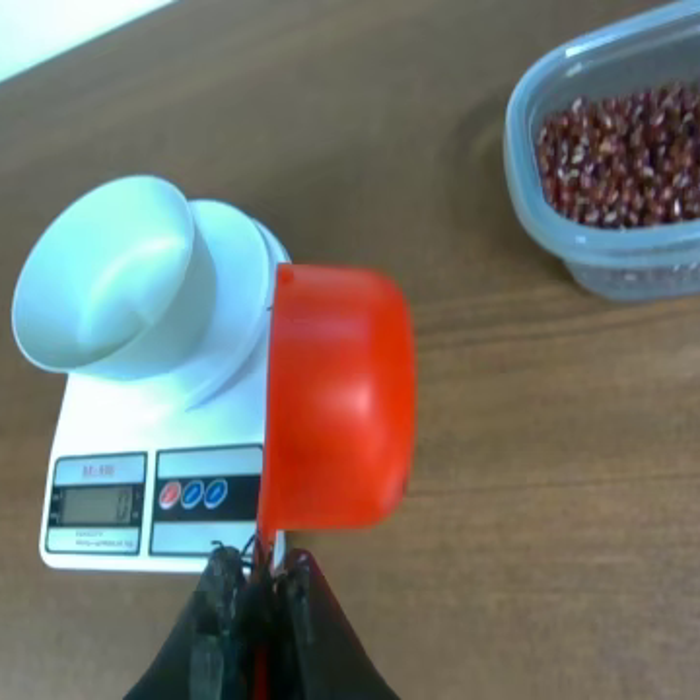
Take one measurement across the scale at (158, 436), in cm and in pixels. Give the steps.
Physical span ≈ 21.2 cm
Opposite edges: (116, 570), (163, 182)
Span in the image = sqrt((163 - 116)^2 + (570 - 182)^2) = 391 px
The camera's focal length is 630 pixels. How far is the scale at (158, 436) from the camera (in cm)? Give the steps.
Distance from the camera = focal length * physical span / span in the image = 630 * 21.2 / 391 = 34.2 cm
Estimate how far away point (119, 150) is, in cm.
53.0
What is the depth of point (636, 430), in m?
0.270
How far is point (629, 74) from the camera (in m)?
0.281
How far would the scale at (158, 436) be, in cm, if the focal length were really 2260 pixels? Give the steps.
Distance from the camera = focal length * physical span / span in the image = 2260 * 21.2 / 391 = 122.5 cm
